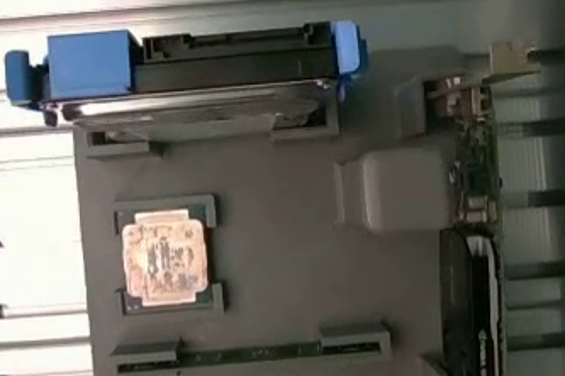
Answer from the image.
Give the depth of the square silver processor chip at pixel (x=167, y=271) relative to the camera. Measure in m.
0.350 m
I'm about to grab the square silver processor chip at pixel (x=167, y=271). How wide is it? Measure in m.
0.043 m
